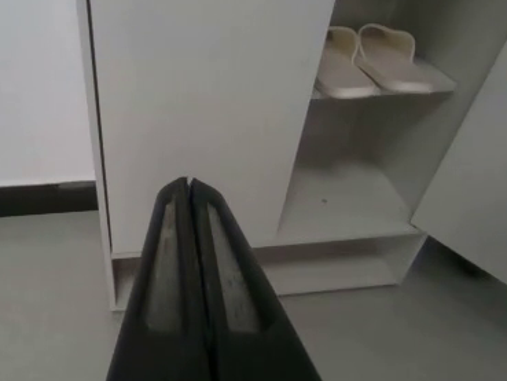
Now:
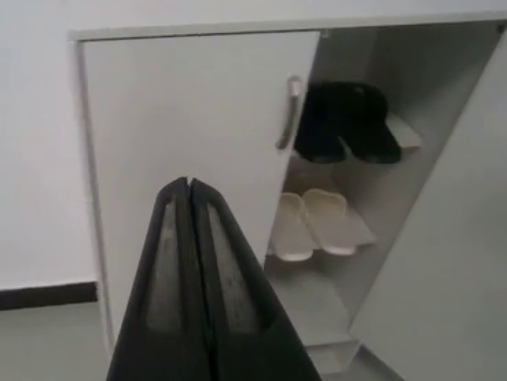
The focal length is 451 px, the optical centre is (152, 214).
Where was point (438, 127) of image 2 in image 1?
out of view
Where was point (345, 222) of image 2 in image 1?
[413, 65]
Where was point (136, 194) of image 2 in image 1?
out of view
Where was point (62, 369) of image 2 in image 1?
[48, 279]
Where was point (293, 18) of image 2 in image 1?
out of view
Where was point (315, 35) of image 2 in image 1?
out of view
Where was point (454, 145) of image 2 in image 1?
out of view
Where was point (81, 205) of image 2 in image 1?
[72, 63]
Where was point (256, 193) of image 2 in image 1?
out of view
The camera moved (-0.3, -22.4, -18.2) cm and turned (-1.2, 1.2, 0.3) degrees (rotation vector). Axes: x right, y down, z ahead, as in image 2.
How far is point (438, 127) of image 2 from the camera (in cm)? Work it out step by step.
Same point in image 1: out of view, so can't triangulate
Depth by eye ~ 59.3 cm
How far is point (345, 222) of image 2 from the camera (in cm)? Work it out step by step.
Same point in image 1: (413, 65)
Lens distortion: small
Corrected for the turn = (413, 65) rotated by (1.2, -1.2, -0.3) degrees = (402, 55)
Shift in y = 55 - 222 = -167 px
Pixels from centre = 55 - 214 = -159 px
Depth = (focal length * move down - pixels from centre * move ahead) / shift = (451 * (-22.4) - (-159) * (-18.2)) / (-167) = (-10102.4 - 2893.8) / (-167) = -12996.2 / (-167) = 77.8 cm
